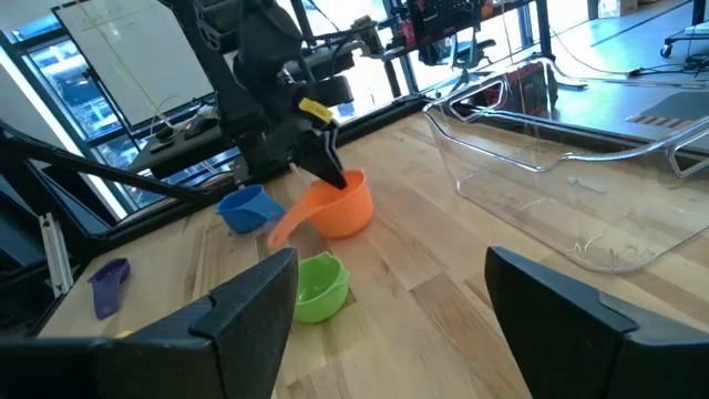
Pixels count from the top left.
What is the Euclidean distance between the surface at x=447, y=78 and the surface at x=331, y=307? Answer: ~3470 millimeters
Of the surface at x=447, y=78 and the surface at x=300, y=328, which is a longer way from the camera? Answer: That's the surface at x=447, y=78.
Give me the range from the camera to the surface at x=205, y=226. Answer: I'd say 628 millimeters.
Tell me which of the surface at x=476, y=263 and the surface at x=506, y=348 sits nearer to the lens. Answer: Closer: the surface at x=506, y=348
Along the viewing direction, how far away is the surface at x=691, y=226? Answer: 282 millimeters.
